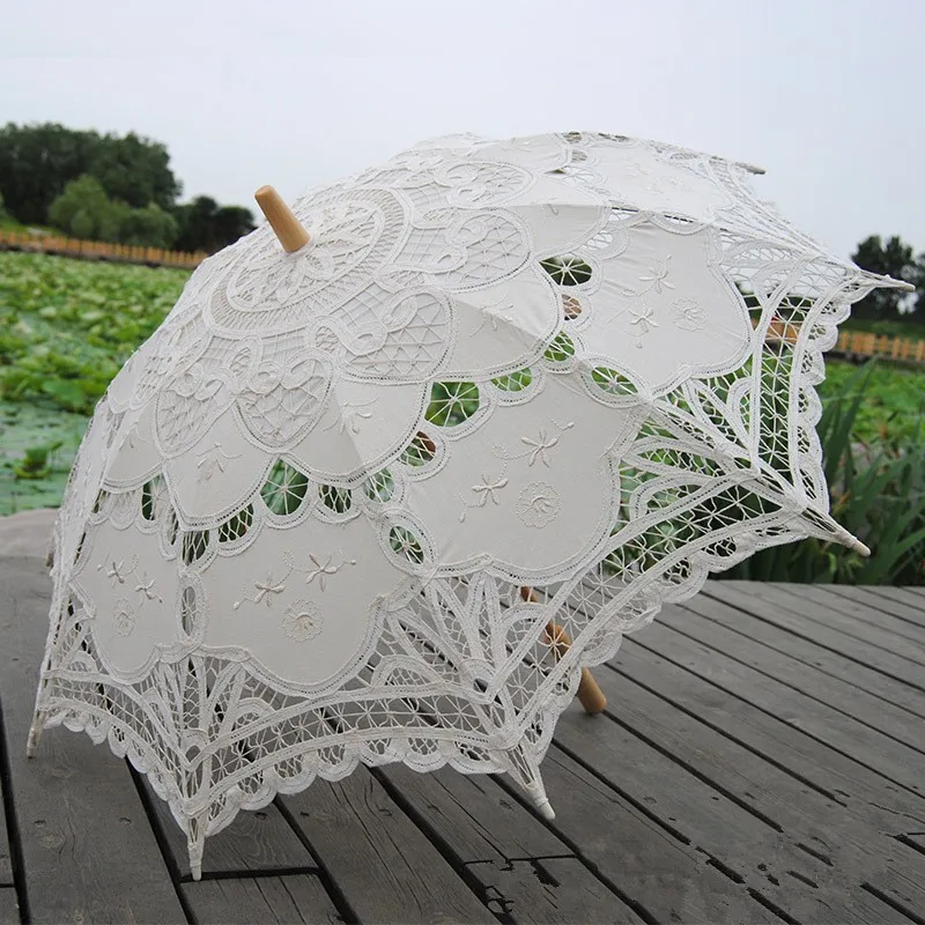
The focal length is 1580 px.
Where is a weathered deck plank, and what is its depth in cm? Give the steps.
Pixel: (237, 843)
Opposite edges: (162, 835), (311, 856)
Span in the image = sqrt((311 - 162)^2 + (856 - 835)^2) = 150 px
Actual span ≈ 13.2 cm
Depth = focal length * actual span / span in the image = 1580 * 13.2 / 150 = 139.0 cm
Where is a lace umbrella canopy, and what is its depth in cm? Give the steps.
Pixel: (433, 466)
Opposite edges: (30, 744), (793, 230)
Span in the image = sqrt((793 - 30)^2 + (744 - 230)^2) = 920 px
Actual span ≈ 75.7 cm
Depth = focal length * actual span / span in the image = 1580 * 75.7 / 920 = 130.0 cm
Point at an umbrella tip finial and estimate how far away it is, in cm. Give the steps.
Pixel: (281, 219)
Opposite edges: (260, 187), (300, 246)
Span in the image = sqrt((300 - 260)^2 + (246 - 187)^2) = 71 px
Actual span ≈ 6.2 cm
Depth = focal length * actual span / span in the image = 1580 * 6.2 / 71 = 138.0 cm
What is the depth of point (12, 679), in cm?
170.6
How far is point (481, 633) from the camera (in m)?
1.264
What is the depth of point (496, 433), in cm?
125.9
